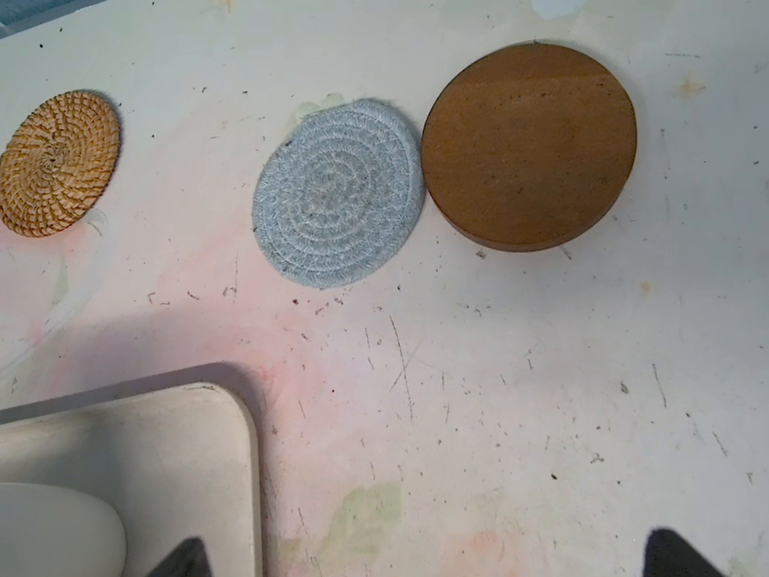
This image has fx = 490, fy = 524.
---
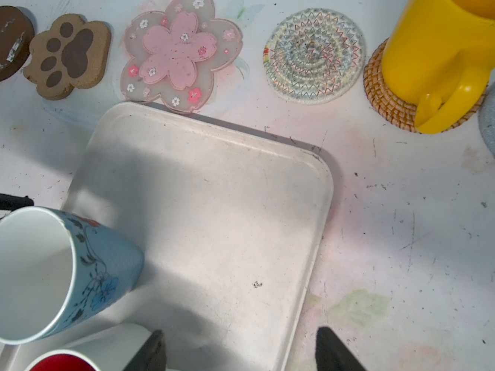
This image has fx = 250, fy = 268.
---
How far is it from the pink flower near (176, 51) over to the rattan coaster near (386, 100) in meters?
Approx. 0.243 m.
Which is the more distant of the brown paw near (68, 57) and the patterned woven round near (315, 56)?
The brown paw.
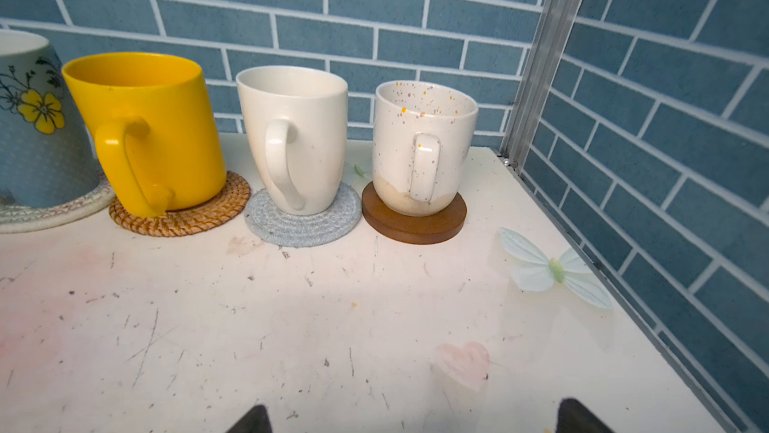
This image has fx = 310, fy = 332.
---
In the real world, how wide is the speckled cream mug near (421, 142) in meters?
Approx. 0.081 m.
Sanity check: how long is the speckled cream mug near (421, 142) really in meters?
Approx. 0.125 m.
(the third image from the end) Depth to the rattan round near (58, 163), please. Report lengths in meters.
Approx. 0.352 m.
